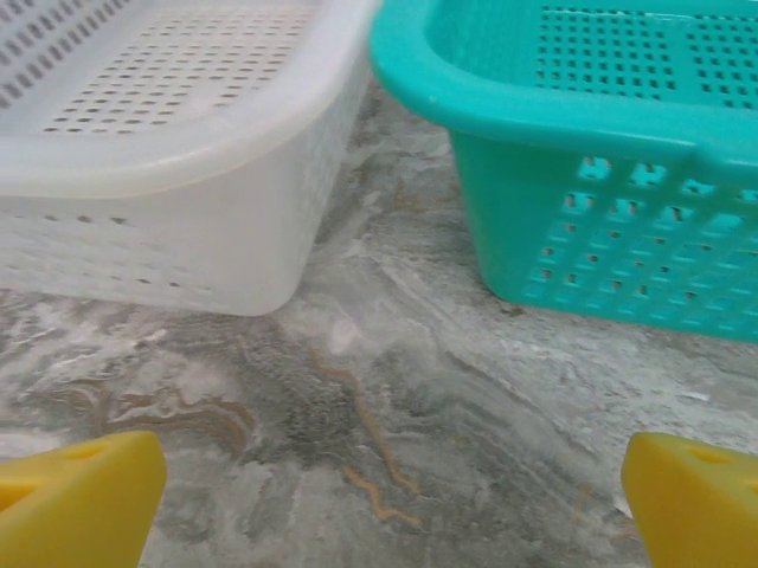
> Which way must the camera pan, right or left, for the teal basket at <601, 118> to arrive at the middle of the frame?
right
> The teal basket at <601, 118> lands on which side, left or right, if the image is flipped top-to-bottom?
right
